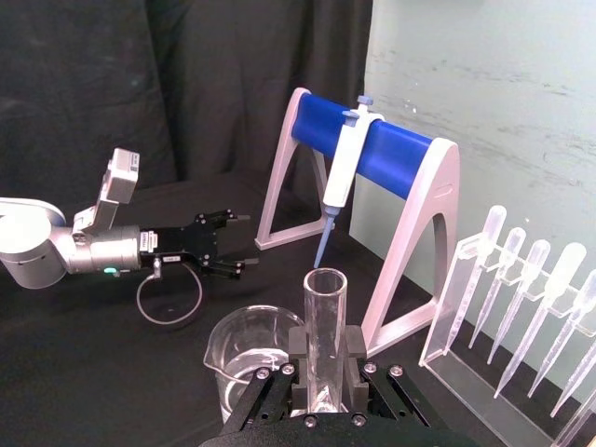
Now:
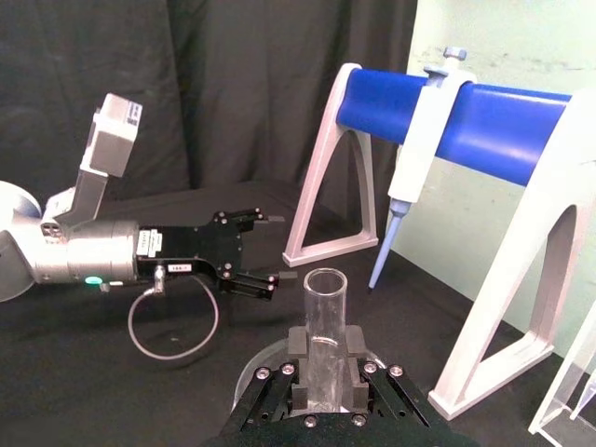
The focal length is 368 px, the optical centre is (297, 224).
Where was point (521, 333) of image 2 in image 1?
[429, 298]
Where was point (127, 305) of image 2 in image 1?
[134, 286]
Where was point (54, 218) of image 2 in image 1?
[81, 230]
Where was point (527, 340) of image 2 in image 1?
[431, 304]
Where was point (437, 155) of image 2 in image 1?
[357, 172]
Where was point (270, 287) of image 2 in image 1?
[238, 271]
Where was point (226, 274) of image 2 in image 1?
[206, 262]
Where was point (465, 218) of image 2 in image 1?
hidden
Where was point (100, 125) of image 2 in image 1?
[113, 172]
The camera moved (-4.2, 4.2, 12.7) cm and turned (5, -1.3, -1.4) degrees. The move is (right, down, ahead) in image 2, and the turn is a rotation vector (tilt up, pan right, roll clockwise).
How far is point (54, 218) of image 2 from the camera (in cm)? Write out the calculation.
In image 1: (81, 230)
Lens distortion: small
Without the rotation = (81, 230) rotated by (-5, 1.3, 1.4) degrees = (91, 257)
Shift in y = 257 - 218 = 39 px
Pixels from centre = 257 - 224 = 33 px
Depth = (focal length · move down - pixels from centre · move ahead) / shift = (368 · 4.2 - 33 · 12.7) / 39 = (1545.6 - 419.1) / 39 = 1126.5 / 39 = 28.9 cm
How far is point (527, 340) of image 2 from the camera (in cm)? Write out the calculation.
In image 1: (431, 304)
Lens distortion: small
Without the rotation = (431, 304) rotated by (-5, 1.3, 1.4) degrees = (441, 343)
Shift in x = 441 - 527 = -86 px
Pixels from centre = 441 - 297 = 144 px
Depth = (focal length · move right - pixels from centre · move ahead) / shift = (368 · (-4.2) - 144 · 12.7) / (-86) = (-1545.6 - 1828.8) / (-86) = -3374.4 / (-86) = 39.2 cm
